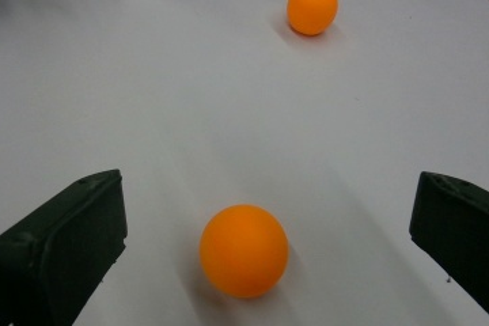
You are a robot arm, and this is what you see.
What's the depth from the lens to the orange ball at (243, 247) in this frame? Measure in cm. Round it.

I'd estimate 12 centimeters.

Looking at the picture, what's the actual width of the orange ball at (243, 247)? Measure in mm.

I'd put it at 37 millimeters.

